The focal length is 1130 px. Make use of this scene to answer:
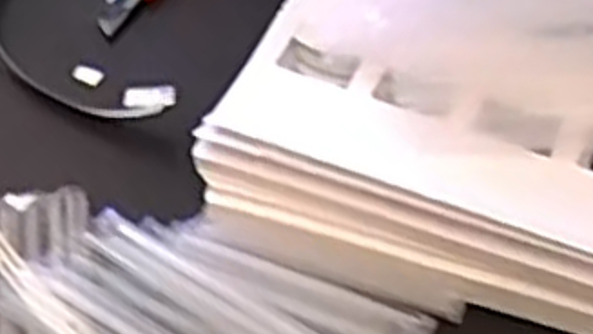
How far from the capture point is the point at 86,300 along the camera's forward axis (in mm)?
623

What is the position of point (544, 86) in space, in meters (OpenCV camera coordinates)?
(0.150, -0.048, 0.674)

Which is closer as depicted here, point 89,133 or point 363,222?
point 363,222

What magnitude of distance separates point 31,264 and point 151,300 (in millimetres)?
72

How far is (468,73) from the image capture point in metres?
0.674

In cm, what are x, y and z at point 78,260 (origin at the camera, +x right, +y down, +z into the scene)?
(-12.1, 5.2, 63.6)

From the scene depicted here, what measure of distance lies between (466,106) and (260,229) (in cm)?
14.4

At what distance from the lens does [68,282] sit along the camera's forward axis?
0.629 meters

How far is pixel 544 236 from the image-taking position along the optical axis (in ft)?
1.957

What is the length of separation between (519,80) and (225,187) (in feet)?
0.615

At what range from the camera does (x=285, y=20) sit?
0.714m

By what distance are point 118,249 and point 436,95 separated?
0.675 feet

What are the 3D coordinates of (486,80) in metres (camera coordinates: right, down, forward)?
(0.114, -0.052, 0.672)

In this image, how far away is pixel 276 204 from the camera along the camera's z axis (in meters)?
0.639

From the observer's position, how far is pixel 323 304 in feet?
2.013

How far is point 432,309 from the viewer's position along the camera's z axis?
623 mm

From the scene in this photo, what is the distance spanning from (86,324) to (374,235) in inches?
6.42

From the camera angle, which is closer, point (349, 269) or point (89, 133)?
point (349, 269)

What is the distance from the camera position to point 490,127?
0.661m

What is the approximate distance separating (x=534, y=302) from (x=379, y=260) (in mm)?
86

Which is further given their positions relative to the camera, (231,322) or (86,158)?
(86,158)
